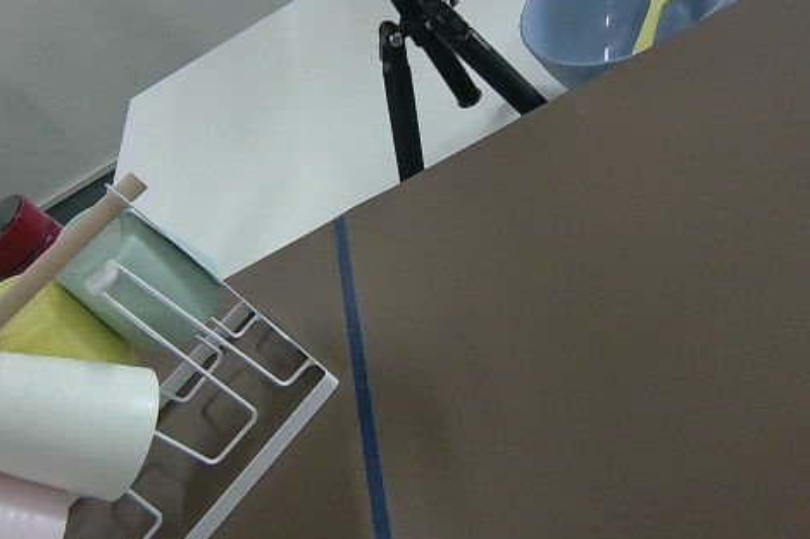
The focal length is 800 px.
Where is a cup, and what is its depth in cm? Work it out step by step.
Location: (57, 422)
Opposite edges: (44, 482), (69, 359)
Apparent span = sqrt((69 - 44)^2 + (482 - 359)^2) = 126 px
Real span ≈ 6.4 cm
Depth = focal length * real span / apparent span = 800 * 6.4 / 126 = 40.6 cm
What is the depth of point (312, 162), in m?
0.907
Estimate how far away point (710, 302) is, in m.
0.438
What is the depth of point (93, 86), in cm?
246.0
